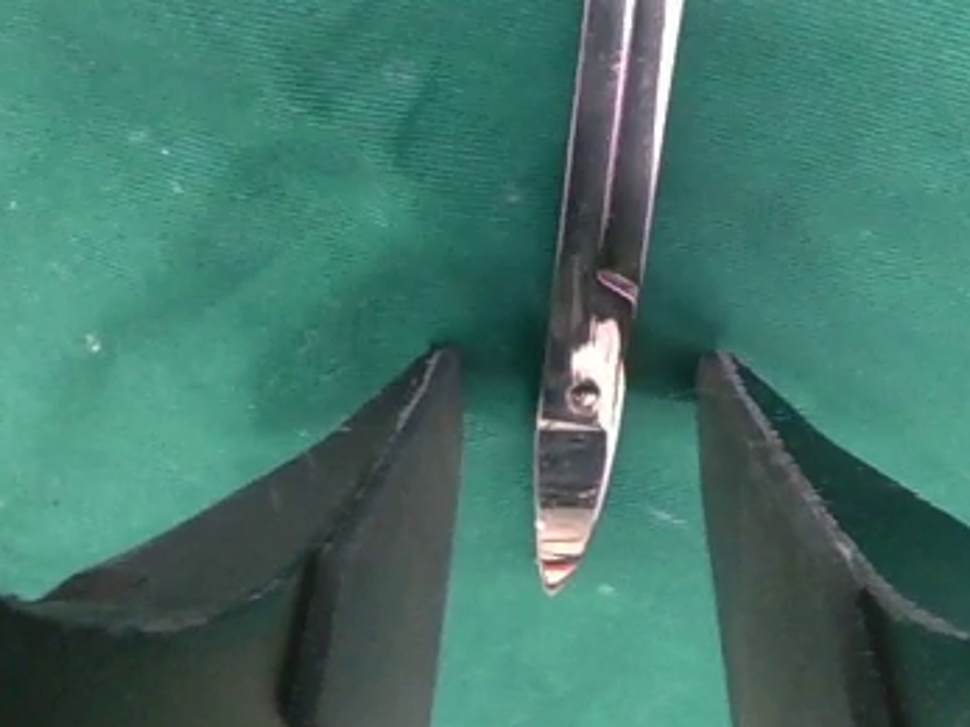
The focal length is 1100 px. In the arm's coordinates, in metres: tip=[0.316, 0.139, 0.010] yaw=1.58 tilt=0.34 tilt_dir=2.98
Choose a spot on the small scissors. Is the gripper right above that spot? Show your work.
Small scissors: at (635, 62)
Spot straight below the gripper: (576, 379)
Error right in the picture ≈ 0.006 m
Error up in the picture ≈ 0.048 m
Picture right, in the arm's axes = (cos(yaw), sin(yaw)) = (cos(1.58), sin(1.58)) = (-0.009, 1.000)
Picture up, in the arm's axes = (-sin(yaw), cos(yaw)) = (-1.000, -0.009)
Move = error right * picture right + error up * picture up = 0.006 * (-0.009, 1.000) + 0.048 * (-1.000, -0.009) = (-0.048, 0.006) m
Goal = tip + move = (0.316, 0.139) + (-0.048, 0.006) = (0.268, 0.145) m
Length of the move = sqrt((-0.048)^2 + 0.006^2) = 0.048 m
Lined up (within 0.02 m)? 0.048 >= 0.02, so no
